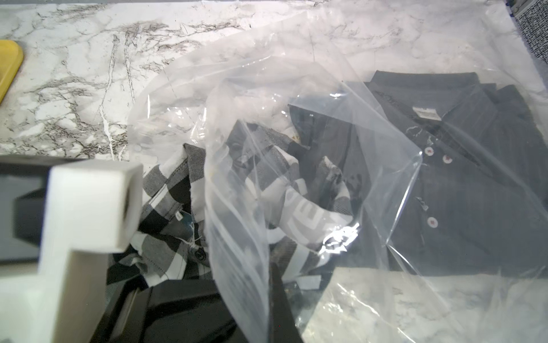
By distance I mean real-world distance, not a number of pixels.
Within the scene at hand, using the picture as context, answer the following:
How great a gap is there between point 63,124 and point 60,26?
0.771 feet

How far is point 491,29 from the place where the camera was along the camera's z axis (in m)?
0.37

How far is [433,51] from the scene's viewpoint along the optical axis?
358 mm

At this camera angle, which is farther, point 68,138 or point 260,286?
point 68,138

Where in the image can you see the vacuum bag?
(370, 149)

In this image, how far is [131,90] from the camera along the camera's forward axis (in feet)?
1.12

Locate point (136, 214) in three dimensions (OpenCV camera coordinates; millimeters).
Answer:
(-51, 18, 76)

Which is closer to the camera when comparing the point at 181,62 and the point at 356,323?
the point at 356,323

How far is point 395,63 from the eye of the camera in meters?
0.35

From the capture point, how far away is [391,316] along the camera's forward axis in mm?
215

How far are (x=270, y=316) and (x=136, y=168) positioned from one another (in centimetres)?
7.2

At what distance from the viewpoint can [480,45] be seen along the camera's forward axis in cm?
36.0

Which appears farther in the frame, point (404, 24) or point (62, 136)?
point (404, 24)

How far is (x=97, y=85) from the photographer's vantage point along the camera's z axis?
1.140 feet

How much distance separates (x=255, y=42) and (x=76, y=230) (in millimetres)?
390

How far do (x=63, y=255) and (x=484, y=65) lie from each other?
0.57 m

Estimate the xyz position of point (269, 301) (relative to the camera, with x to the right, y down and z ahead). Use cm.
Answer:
(0.1, 4.5, 6.9)

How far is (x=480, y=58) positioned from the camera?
13.78 inches
